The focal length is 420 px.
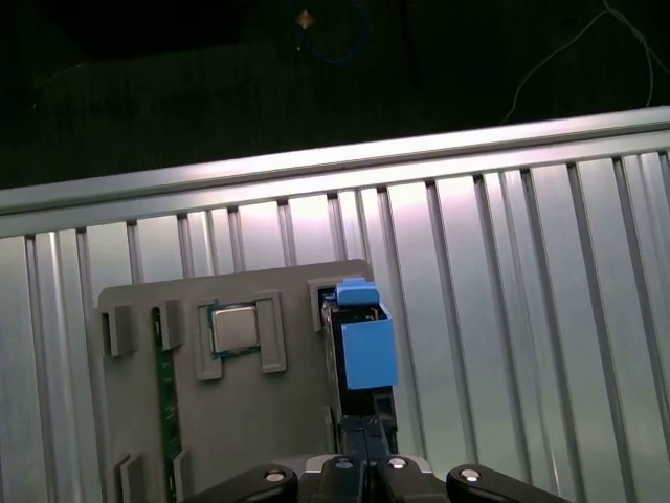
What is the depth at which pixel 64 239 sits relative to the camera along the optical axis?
1.045 feet

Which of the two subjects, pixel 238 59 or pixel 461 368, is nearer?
pixel 461 368

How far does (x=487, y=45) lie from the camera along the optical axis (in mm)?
1209

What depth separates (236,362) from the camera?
30.9cm

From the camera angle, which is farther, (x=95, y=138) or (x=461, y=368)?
(x=95, y=138)

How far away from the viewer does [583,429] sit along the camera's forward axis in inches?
12.60

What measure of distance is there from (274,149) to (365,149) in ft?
2.889

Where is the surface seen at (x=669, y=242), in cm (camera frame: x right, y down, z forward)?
(27.4, -1.1, 33.5)

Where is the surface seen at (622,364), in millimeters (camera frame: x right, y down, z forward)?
(228, 86, 326)

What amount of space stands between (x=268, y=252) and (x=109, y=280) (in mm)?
124

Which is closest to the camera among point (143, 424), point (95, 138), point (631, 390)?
point (143, 424)

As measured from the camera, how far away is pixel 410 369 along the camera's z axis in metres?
0.321

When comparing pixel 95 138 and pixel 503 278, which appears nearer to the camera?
pixel 503 278

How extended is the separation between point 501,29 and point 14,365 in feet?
4.561

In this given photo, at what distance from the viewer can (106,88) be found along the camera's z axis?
1.163 meters

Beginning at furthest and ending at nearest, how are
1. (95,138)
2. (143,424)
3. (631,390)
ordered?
1. (95,138)
2. (631,390)
3. (143,424)

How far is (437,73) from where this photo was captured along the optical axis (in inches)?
47.06

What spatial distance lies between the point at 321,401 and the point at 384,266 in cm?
11.3

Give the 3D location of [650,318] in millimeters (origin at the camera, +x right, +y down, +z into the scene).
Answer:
(254, 50, 330)

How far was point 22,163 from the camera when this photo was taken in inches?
45.10

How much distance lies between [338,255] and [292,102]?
37.89 inches

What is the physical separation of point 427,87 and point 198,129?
0.666 metres

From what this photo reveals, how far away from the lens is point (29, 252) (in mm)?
320
